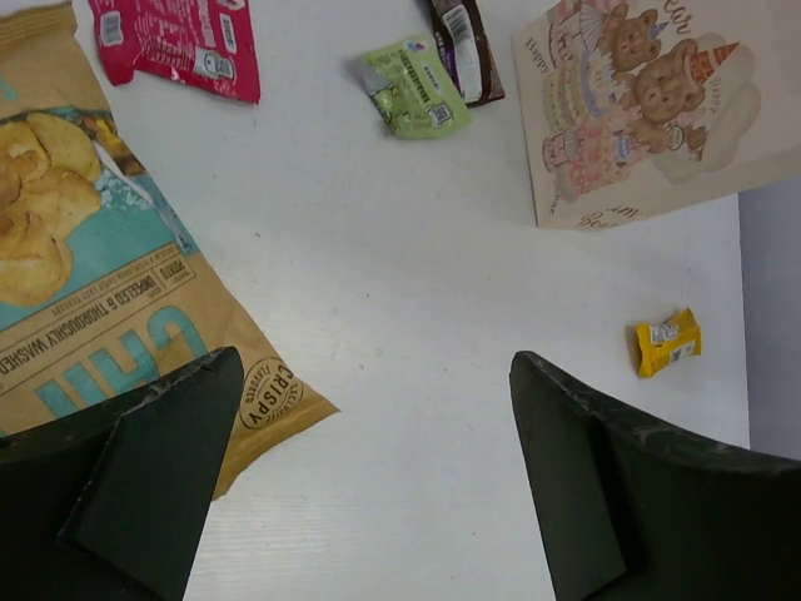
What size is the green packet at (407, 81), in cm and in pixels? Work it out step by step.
Actual size ≈ 8.7 cm
Endpoints: (390, 46), (435, 137)
Size in pixels = √((435 − 390)² + (137 − 46)²) = 102 px
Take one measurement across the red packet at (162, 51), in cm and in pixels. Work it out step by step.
Actual size ≈ 10.0 cm
Endpoints: (99, 51), (254, 51)
Size in pixels = 254 − 99 = 155 px
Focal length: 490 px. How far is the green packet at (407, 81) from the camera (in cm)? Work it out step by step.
Depth = focal length × actual size ÷ size in pixels = 490 × 8.7 ÷ 102 = 41.8 cm
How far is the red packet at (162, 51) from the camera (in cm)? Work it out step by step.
Depth = focal length × actual size ÷ size in pixels = 490 × 10.0 ÷ 155 = 31.6 cm
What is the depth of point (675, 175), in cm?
39.6
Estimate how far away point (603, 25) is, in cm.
43.3
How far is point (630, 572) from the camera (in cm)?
7.6
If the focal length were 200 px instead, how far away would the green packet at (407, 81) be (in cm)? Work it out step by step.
Depth = focal length × actual size ÷ size in pixels = 200 × 8.7 ÷ 102 = 17.1 cm
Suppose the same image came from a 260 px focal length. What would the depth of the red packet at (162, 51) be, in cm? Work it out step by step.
Depth = focal length × actual size ÷ size in pixels = 260 × 10.0 ÷ 155 = 16.8 cm
